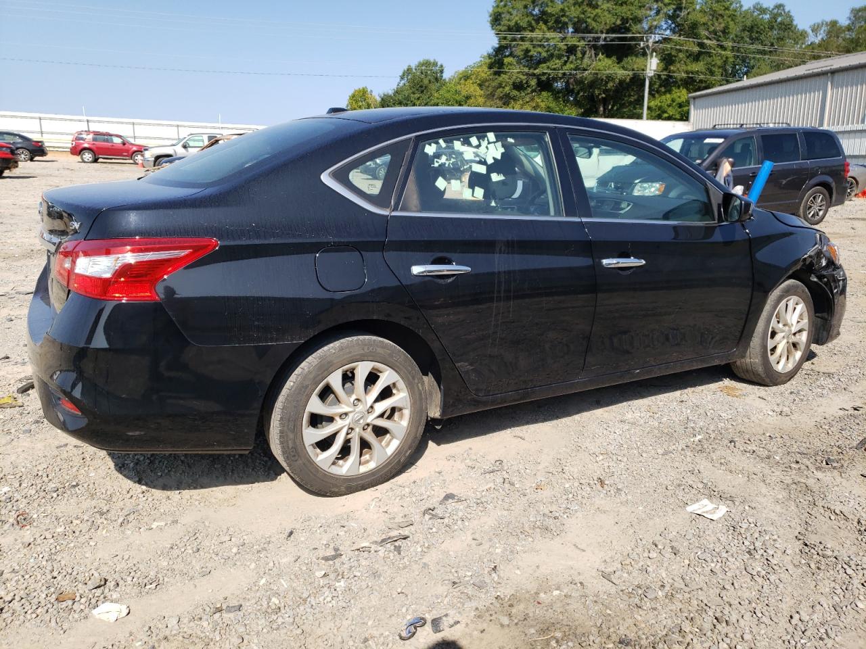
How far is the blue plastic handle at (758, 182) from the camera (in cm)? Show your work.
Edges: (769, 160), (750, 201)
Actual size ≈ 36.7 cm
Size in pixels = √((769 - 750)² + (201 - 160)²) = 45 px
Focal length ≈ 730 px
Depth = focal length × actual size / size in pixels = 730 × 36.7 / 45 = 595.4 cm
